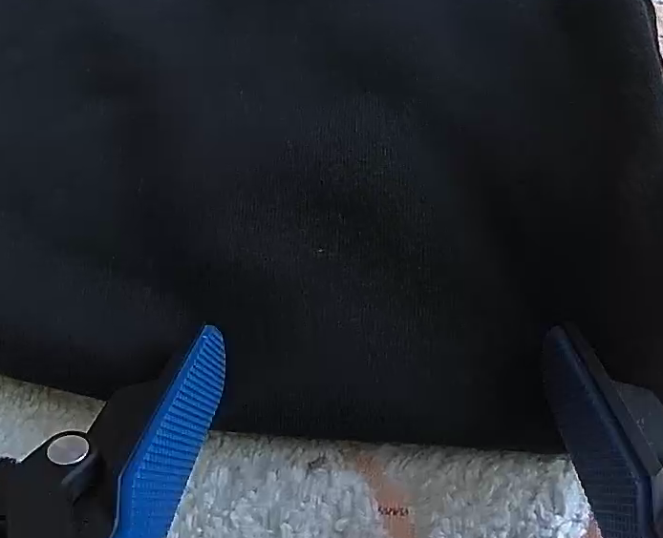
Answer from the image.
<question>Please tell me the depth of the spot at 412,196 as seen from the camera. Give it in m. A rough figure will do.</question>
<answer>That's 0.13 m.</answer>
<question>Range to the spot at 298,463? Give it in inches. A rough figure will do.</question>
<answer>Around 5 in.</answer>
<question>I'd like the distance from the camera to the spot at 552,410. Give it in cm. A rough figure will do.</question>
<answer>Approximately 11 cm.</answer>
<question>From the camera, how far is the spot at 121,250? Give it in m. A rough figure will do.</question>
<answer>It's roughly 0.14 m from the lens.</answer>
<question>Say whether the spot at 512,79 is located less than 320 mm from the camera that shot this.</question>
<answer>yes</answer>
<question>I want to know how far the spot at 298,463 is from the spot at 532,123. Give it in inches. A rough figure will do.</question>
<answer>Close to 4 in.</answer>
